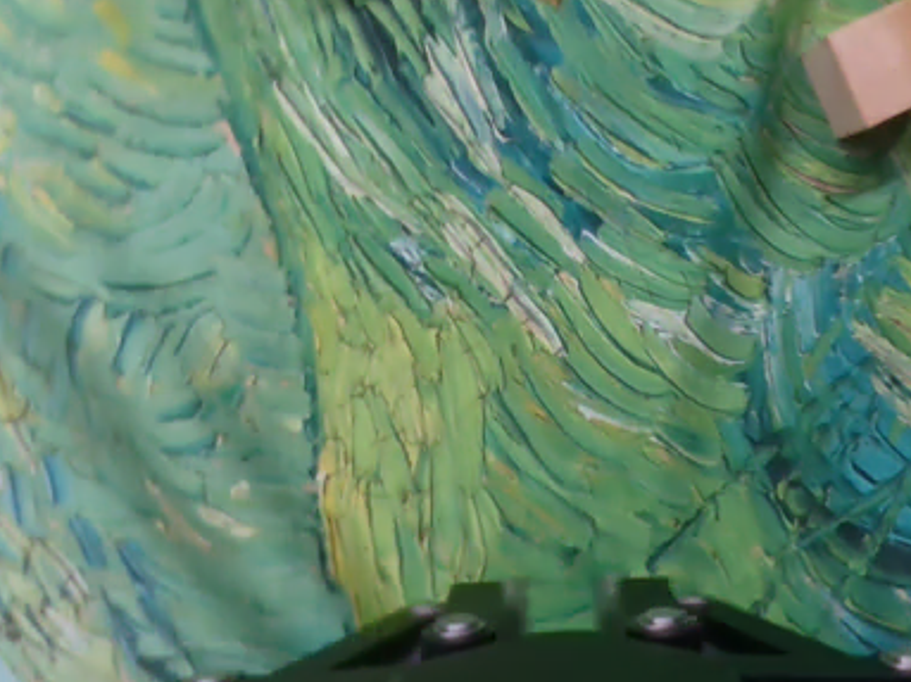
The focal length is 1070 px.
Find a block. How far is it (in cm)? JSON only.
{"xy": [876, 67], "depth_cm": 32.5}
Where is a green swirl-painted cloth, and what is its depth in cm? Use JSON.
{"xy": [379, 281], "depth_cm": 34.2}
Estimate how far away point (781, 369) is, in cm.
35.4
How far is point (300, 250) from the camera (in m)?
0.340
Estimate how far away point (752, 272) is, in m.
0.352
